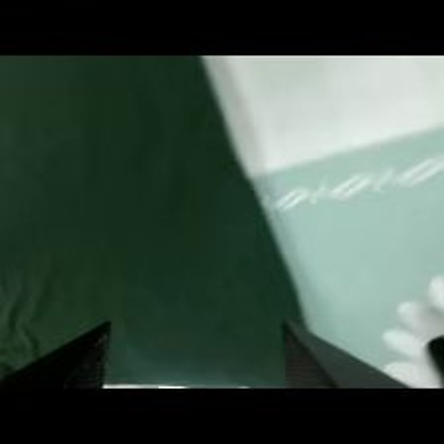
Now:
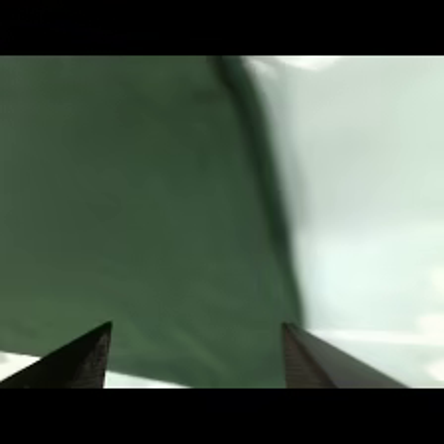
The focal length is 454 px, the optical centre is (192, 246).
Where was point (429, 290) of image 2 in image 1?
[389, 341]
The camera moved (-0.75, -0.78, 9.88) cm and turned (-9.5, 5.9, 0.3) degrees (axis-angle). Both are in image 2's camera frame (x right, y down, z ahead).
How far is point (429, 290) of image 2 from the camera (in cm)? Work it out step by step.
In image 1: (389, 341)
Lens distortion: small
Corrected for the turn = (389, 341) rotated by (9.5, -5.9, -0.3) degrees = (333, 261)
Shift in x = 333 - 429 = -96 px
Pixels from centre = 333 - 192 = 141 px
Depth = (focal length * move right - pixels from centre * move ahead) / shift = (454 * (-0.75) - 141 * 9.88) / (-96) = (-340.5 - 1393.08) / (-96) = -1733.58 / (-96) = 18.1 cm
